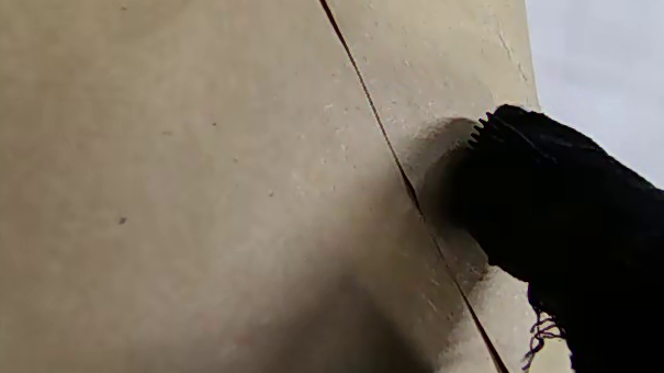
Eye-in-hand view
Query: Estimate how far from the lens the spot at [310, 106] is.
Result: 3.6 inches
Query: Tell me how far into the scene the spot at [233, 317] sits, measured from the camera.
Result: 3.2 inches
Query: What's the depth of the spot at [375, 174] in this frame?
Result: 3.8 inches
Query: Which object, the spot at [360, 56] or the spot at [148, 198], has more distance to the camera?
Result: the spot at [360, 56]
Query: How far away from the viewer does the spot at [202, 78] sit?
Result: 3.3 inches
